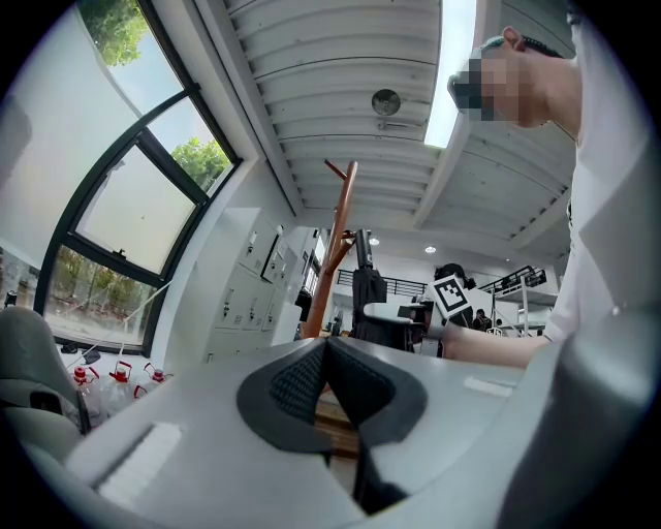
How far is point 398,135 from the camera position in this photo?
47.46 inches

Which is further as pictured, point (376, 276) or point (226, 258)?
point (226, 258)

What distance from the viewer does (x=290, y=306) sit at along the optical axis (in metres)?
1.97

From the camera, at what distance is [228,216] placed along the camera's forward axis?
1122 mm

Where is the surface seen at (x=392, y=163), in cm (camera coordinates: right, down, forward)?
(71.8, -114.0, 153.3)

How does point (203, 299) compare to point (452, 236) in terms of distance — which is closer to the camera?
point (203, 299)

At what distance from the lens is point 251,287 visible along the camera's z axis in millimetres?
1154

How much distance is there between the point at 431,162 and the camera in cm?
135.9

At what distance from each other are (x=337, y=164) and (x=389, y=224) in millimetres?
1144

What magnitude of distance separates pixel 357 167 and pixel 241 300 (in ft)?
6.09

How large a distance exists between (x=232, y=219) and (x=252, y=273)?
1.506 feet

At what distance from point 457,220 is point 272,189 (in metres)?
2.72

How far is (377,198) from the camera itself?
206.6 centimetres

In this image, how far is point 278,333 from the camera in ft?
5.68

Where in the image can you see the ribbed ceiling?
(331, 82)

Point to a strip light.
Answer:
(447, 85)

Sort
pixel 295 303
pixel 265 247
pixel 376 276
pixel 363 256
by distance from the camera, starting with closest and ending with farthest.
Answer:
pixel 376 276 < pixel 363 256 < pixel 265 247 < pixel 295 303

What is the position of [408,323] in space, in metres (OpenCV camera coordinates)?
(0.123, 0.095, 0.220)

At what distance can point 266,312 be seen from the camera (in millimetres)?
1429
